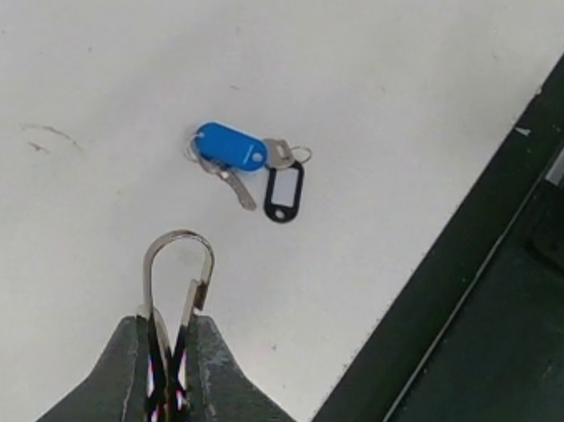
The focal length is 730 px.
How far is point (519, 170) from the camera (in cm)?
50.6
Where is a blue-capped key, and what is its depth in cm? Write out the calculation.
Position in the image: (225, 145)
Edges: (196, 134), (264, 161)
Size in pixels = sqrt((264 - 196)**2 + (161 - 134)**2) = 73 px
Physical size ~ 4.7 cm
Distance from the camera = focal length * physical size / size in pixels = 730 * 4.7 / 73 = 47.0 cm
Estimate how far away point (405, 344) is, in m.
0.44
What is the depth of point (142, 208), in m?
0.45
